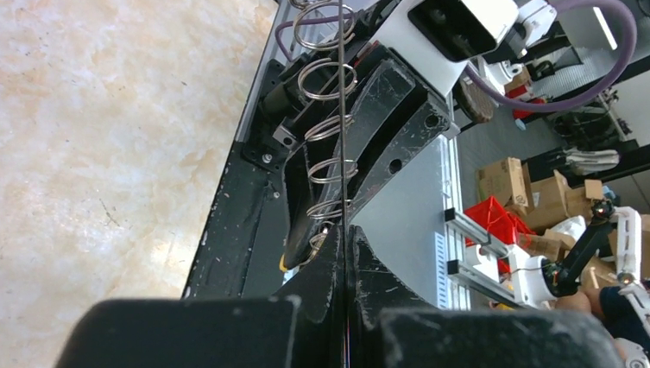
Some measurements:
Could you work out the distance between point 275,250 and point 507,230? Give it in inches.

90.8in

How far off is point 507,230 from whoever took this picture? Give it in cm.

240.2cm

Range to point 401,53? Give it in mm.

211mm

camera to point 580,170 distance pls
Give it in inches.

135.6in

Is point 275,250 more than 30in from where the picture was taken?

Nope

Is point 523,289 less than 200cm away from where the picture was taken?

Yep

